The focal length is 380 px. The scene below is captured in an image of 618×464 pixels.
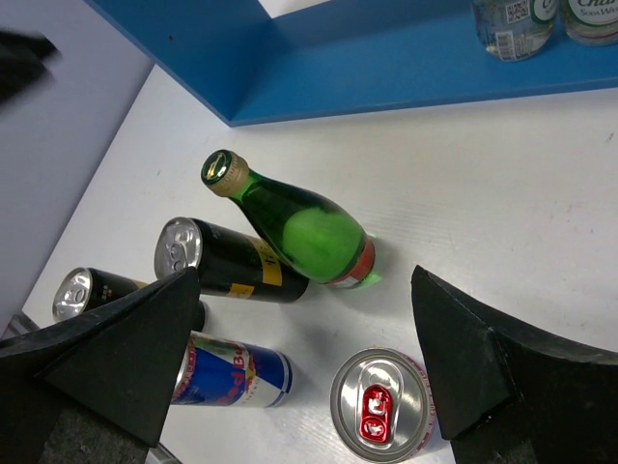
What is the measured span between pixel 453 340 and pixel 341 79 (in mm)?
426

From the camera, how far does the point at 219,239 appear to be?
0.945ft

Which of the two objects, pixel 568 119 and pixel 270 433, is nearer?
pixel 568 119

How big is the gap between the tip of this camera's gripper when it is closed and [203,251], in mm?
145

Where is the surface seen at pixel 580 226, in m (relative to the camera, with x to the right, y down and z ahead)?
(0.200, -0.002, 0.284)

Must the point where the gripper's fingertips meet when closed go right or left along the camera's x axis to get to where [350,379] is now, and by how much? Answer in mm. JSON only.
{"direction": "right", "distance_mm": 22}

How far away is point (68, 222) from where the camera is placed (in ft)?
2.408

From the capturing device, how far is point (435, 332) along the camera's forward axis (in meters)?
0.116

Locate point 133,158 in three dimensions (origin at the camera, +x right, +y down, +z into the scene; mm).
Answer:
(-337, -132, 693)

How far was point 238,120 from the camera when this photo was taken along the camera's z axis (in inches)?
21.48

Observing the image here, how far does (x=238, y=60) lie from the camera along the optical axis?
555 mm

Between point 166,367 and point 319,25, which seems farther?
point 319,25

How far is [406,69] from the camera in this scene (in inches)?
16.58

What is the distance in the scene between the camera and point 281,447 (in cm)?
33.9

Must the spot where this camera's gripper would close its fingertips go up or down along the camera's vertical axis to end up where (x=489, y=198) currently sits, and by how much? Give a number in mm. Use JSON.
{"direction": "up", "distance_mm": 46}

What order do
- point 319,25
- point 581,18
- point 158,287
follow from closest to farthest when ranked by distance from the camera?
1. point 158,287
2. point 581,18
3. point 319,25

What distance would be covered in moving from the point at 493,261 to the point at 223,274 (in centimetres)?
21.6

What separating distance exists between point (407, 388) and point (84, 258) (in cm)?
64.4

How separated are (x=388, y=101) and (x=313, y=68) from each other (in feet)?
0.469

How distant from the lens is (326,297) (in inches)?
14.72

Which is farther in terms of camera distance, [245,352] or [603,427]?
[245,352]

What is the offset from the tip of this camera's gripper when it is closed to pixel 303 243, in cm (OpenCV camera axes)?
(-0.4, -0.9, 13.1)

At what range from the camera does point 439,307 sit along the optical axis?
11.2 centimetres

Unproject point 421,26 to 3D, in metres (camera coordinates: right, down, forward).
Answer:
(0.121, -0.234, 0.433)

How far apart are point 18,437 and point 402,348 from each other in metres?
0.288

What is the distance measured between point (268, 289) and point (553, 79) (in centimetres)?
31.0

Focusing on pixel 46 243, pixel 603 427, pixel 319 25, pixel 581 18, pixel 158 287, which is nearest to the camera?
pixel 603 427
